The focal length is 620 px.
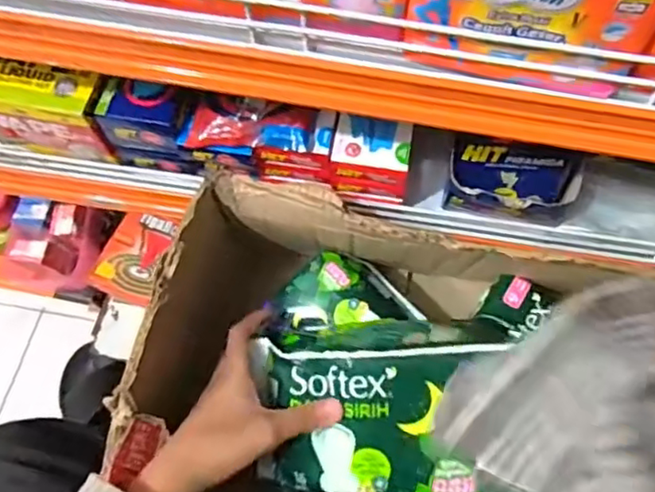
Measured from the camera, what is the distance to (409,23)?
1.086ft

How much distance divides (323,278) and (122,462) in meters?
0.20

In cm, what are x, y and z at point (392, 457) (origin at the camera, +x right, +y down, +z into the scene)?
(4.8, 14.6, 46.3)

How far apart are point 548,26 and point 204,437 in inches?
13.15

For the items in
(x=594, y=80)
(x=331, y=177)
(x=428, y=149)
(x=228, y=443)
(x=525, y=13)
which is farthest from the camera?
(x=428, y=149)

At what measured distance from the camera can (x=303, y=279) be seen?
55.3 cm

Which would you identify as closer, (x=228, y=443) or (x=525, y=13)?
(x=525, y=13)

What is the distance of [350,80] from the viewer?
1.428ft

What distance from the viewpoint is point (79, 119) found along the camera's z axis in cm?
48.4

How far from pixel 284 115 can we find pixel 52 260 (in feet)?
2.00

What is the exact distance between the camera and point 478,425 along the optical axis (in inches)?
11.40

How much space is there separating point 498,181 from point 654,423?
297mm

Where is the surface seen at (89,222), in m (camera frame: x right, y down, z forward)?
(-0.351, -0.041, 0.946)

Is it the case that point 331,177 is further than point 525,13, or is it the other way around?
point 331,177

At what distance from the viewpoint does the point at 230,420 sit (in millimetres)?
448

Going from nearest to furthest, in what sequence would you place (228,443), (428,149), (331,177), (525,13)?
(525,13) < (228,443) < (331,177) < (428,149)

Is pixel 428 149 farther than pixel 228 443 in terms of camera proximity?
Yes

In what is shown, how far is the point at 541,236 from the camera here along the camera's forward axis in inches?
20.31

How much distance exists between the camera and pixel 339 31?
0.35m

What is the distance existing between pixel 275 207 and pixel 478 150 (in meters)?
0.17

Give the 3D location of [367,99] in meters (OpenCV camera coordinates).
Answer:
(0.032, -0.112, 0.458)

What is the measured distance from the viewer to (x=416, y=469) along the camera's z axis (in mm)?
461

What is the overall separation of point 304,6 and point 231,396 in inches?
10.86
